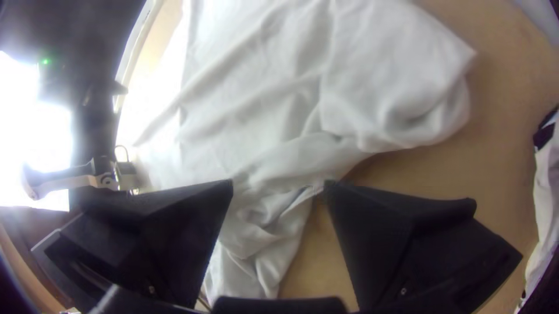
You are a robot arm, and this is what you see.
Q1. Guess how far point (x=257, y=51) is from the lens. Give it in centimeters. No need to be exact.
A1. About 26 cm

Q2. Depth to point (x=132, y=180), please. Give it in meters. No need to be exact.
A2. About 0.44 m

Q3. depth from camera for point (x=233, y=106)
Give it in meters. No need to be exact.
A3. About 0.27 m

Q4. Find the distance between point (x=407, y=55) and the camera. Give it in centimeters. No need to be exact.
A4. About 16 cm

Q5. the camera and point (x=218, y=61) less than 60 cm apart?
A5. Yes

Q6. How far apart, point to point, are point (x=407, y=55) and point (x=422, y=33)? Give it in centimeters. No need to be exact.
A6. About 4 cm

